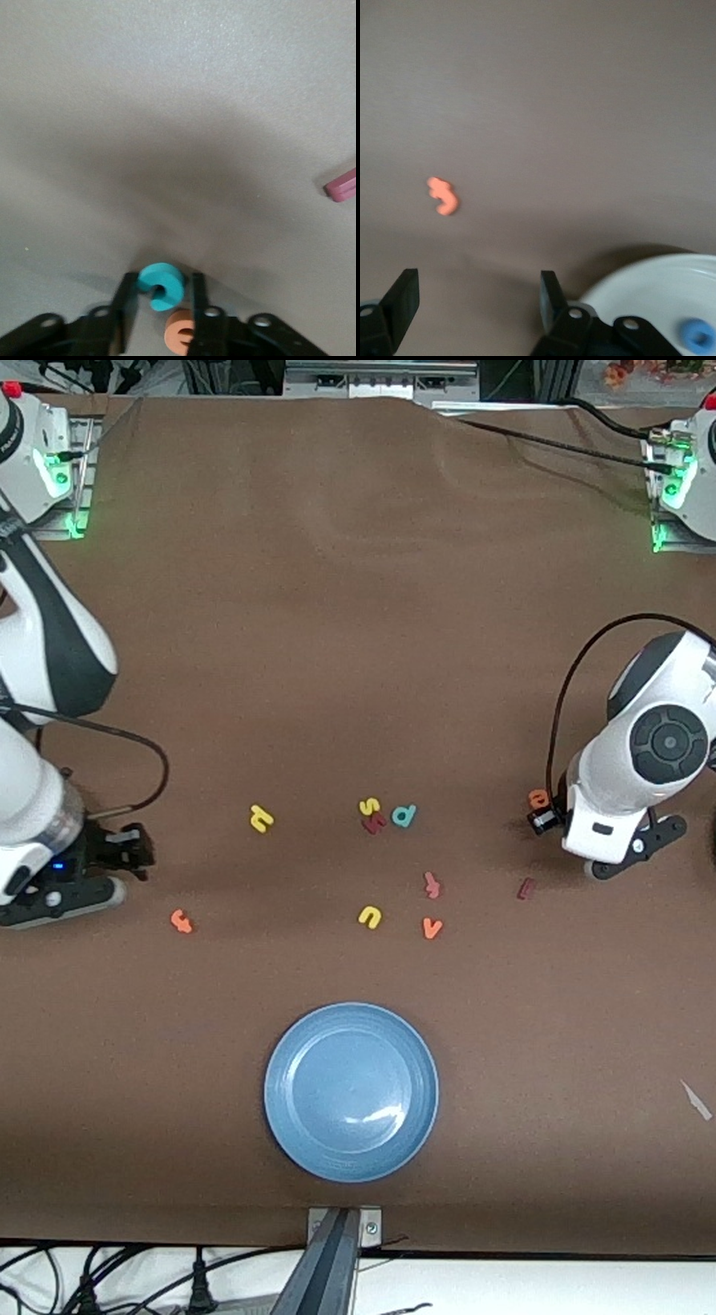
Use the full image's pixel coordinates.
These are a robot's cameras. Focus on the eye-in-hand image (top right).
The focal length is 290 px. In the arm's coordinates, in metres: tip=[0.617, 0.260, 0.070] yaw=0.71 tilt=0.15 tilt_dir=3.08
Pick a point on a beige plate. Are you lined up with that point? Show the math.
Beige plate: at (653, 289)
Going straight down, the gripper lands at: (495, 249)
Gap right in the picture ≈ 0.124 m
Gap up in the picture ≈ -0.029 m
Picture right, in the arm's axes = (cos(yaw), sin(yaw)) = (cos(0.71), sin(0.71)) = (0.758, 0.652)
Picture up, in the arm's axes = (-sin(yaw), cos(yaw)) = (-0.652, 0.758)
Move = gap right × picture right + gap up × picture up = 0.124 × (0.758, 0.652) + (-0.029) × (-0.652, 0.758) = (0.113, 0.059) m
New position = tip + move = (0.617, 0.260) + (0.113, 0.059) = (0.730, 0.319) m
Length of the move = √(0.113² + 0.059²) = 0.127 m
Lined up (within 0.02 m)? 0.127 ≥ 0.02, so no
